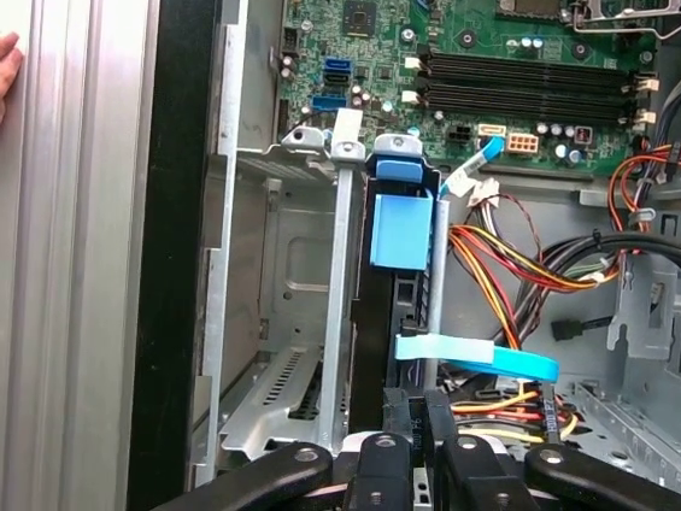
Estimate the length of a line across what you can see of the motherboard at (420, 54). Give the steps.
Physical span ≈ 24.2 cm
Endpoints: (281, 54), (655, 54)
Span in pixels = 655 − 281 = 374 px
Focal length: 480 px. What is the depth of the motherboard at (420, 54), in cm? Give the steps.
Distance = focal length × physical span / span in pixels = 480 × 24.2 / 374 = 31.1 cm
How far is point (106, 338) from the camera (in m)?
0.331
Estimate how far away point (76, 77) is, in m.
0.326
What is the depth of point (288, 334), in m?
0.325
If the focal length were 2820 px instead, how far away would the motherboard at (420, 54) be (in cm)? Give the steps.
Distance = focal length × physical span / span in pixels = 2820 × 24.2 / 374 = 182.5 cm
